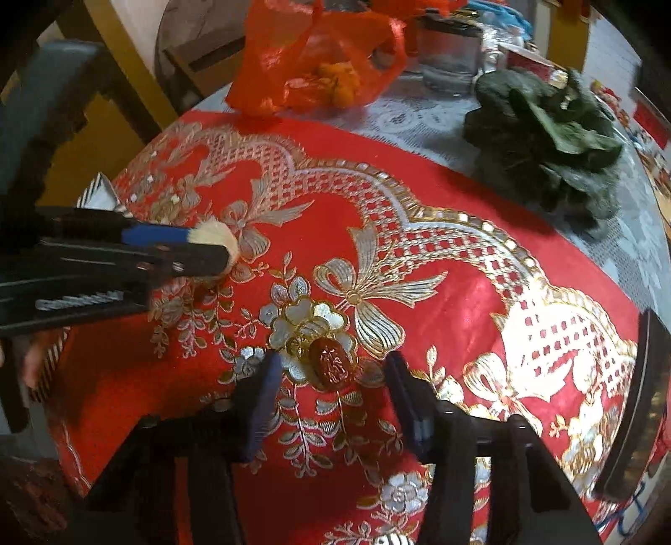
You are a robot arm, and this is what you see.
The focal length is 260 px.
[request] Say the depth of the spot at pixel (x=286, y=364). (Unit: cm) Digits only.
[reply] 13.9
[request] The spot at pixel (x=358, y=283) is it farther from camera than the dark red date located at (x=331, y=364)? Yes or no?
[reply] yes
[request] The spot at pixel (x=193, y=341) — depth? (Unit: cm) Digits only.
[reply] 15.6
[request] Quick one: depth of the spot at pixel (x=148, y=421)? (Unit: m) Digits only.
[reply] 0.066
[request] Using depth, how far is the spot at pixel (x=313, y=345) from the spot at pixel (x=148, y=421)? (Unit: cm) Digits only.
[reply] 8.7
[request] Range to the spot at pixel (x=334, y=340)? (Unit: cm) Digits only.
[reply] 12.9
